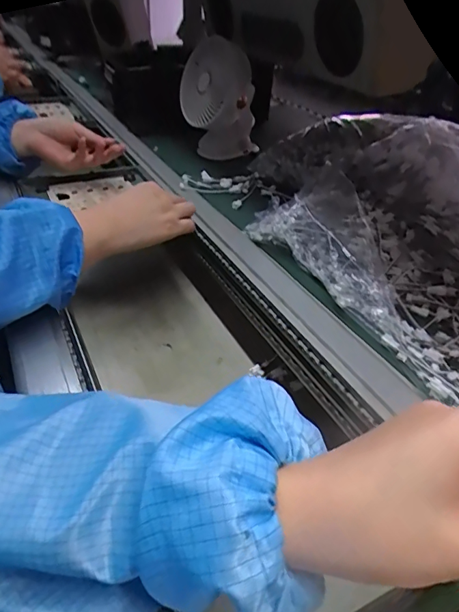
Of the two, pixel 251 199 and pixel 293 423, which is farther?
pixel 251 199

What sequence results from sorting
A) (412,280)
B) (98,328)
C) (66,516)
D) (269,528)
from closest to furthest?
(269,528)
(66,516)
(412,280)
(98,328)

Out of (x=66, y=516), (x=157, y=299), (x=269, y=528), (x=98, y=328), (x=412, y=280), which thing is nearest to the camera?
(x=269, y=528)

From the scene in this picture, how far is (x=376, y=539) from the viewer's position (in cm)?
17.1

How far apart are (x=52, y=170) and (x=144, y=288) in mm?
254

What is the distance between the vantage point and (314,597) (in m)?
0.20

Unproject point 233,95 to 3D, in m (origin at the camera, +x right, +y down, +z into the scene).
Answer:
(0.007, -0.340, 0.733)

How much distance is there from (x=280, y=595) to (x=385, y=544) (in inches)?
1.84

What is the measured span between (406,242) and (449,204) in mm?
67

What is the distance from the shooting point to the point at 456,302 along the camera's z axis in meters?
0.49

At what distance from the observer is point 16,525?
0.21m

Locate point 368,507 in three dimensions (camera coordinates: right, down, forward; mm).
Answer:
(53, 77, 173)

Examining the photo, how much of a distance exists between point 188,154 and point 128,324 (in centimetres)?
41.9

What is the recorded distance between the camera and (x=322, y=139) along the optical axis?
2.347 feet

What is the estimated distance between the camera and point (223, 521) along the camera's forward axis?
17.0 cm

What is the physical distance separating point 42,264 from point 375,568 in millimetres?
344

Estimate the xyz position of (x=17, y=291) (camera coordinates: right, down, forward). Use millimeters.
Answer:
(-178, -12, 380)

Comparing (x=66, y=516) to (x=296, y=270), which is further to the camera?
(x=296, y=270)

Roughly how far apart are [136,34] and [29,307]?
3.459 ft

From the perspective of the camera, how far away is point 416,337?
442 mm

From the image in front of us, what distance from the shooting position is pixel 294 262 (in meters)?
0.56

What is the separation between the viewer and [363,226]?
53.4 centimetres

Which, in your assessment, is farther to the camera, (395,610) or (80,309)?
(80,309)
